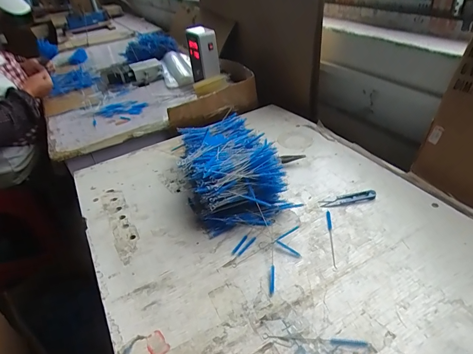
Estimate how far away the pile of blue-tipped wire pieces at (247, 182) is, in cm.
67.0
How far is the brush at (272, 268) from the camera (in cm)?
49.8
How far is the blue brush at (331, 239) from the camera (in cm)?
53.8
